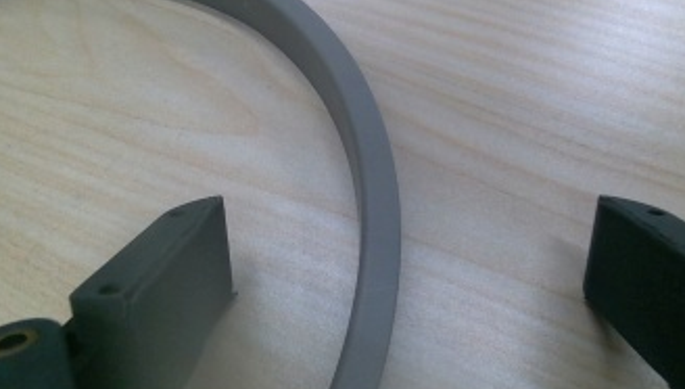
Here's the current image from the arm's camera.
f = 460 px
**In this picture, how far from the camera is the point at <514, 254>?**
4.1 inches

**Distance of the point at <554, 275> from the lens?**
4.0 inches

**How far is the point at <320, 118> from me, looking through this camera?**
5.0 inches

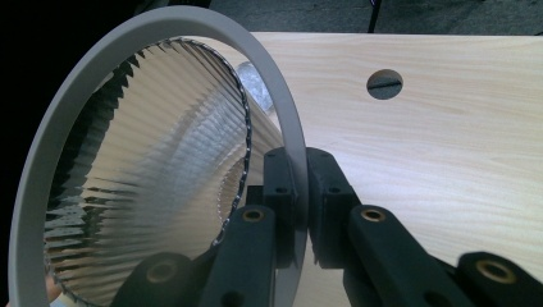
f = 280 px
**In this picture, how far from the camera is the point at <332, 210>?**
3.0 inches

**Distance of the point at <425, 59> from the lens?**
15.5 inches

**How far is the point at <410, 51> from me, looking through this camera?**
16.0 inches

